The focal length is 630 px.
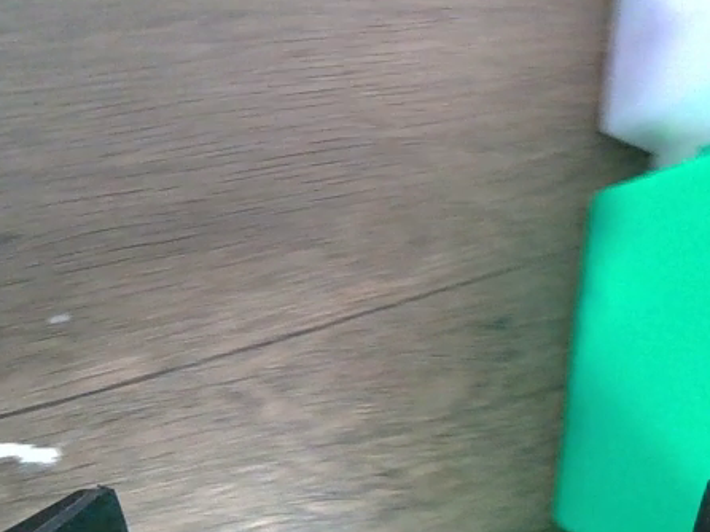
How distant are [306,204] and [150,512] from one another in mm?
81

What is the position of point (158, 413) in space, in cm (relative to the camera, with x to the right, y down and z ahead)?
(-4.5, 3.4, 14.5)

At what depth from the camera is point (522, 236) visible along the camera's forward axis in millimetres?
184

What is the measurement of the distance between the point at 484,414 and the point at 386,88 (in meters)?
0.10

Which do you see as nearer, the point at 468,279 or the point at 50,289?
the point at 50,289

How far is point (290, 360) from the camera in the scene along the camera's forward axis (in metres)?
0.16

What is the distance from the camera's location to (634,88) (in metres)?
0.19

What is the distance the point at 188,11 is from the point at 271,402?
0.320ft

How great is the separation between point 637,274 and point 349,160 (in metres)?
0.08

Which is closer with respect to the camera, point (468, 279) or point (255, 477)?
point (255, 477)

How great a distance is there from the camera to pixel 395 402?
16.4cm

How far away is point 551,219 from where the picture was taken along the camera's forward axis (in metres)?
0.19

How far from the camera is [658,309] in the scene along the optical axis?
6.01 inches

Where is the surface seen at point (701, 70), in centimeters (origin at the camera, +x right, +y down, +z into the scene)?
(9.6, -5.4, 16.7)

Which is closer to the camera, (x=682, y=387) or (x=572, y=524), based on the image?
(x=682, y=387)

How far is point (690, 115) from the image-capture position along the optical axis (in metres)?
0.17

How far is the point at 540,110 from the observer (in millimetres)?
192
